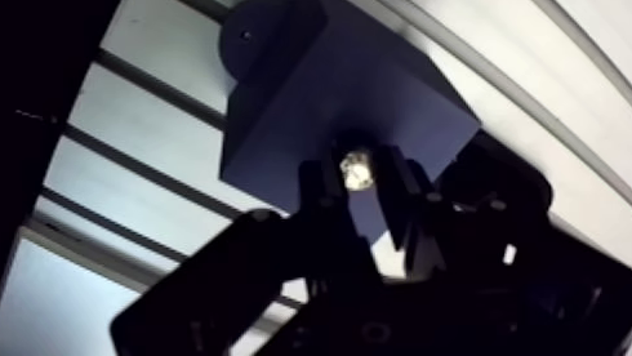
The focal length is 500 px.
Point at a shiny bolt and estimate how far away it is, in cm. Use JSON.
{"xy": [357, 167], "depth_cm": 17.2}
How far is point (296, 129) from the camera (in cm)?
17.8
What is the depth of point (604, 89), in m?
0.252
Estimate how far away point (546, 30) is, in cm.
23.4
